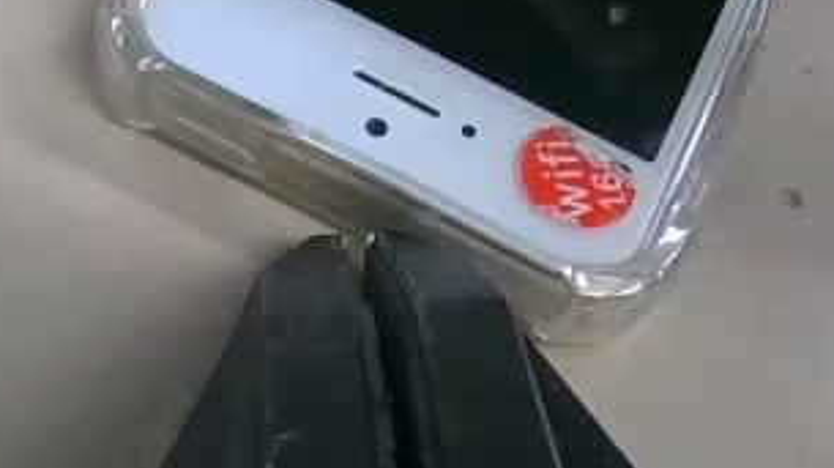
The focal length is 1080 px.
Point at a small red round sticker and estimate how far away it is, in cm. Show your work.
Pixel: (572, 184)
Edges: (522, 146), (622, 218)
Size in the image = √((622 - 522)² + (218 - 146)²) = 123 px
Real size ≈ 1.2 cm
Distance from the camera = focal length × real size / size in the image = 1080 × 1.2 / 123 = 10.5 cm
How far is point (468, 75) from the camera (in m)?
0.107
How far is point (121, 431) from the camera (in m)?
0.094
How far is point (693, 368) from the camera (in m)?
0.106
